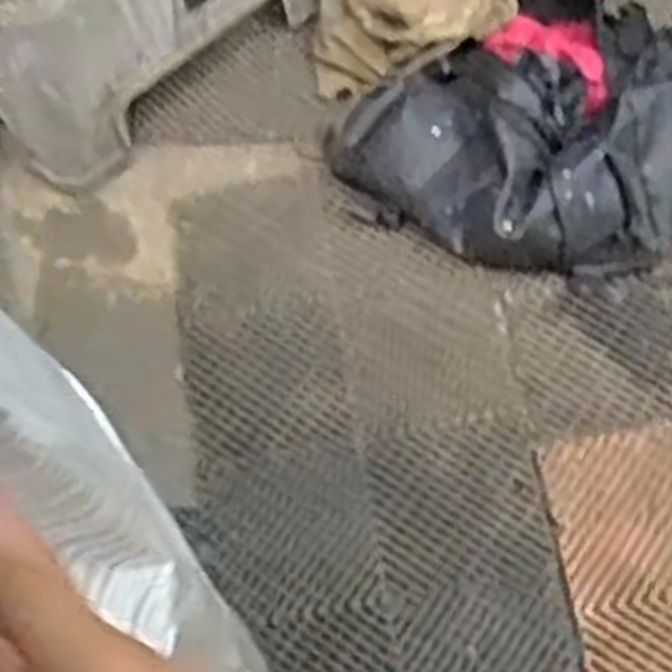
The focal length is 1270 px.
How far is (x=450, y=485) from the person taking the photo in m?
1.528

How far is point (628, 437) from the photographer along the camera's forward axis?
1.531 metres

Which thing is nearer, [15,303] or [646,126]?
[646,126]

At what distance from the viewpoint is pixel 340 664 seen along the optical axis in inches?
56.96

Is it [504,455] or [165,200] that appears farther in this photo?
[165,200]

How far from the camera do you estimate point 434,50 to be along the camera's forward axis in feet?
5.379

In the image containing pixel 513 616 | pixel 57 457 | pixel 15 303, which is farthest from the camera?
pixel 15 303

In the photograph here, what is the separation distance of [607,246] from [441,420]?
299 millimetres

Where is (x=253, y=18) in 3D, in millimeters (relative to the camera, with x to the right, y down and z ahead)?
(-117, -453, 1794)

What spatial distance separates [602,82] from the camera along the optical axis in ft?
5.171

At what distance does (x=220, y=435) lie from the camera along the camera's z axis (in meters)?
1.583

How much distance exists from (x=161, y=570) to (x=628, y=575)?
944mm

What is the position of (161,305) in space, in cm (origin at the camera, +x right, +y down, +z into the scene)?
(-22.7, -4.1, 166.2)

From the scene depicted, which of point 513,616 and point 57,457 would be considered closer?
point 57,457

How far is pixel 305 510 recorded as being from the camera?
1527mm

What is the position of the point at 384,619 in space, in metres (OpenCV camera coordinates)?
(0.056, 0.321, 1.466)

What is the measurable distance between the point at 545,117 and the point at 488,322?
26.6cm

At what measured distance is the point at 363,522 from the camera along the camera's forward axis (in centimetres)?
151.0

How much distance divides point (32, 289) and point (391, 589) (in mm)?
615

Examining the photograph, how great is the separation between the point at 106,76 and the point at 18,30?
15.4cm

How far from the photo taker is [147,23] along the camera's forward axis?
1616 mm

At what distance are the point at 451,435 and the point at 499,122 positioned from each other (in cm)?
39.0

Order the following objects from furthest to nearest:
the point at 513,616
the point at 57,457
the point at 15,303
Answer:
the point at 15,303 > the point at 513,616 > the point at 57,457
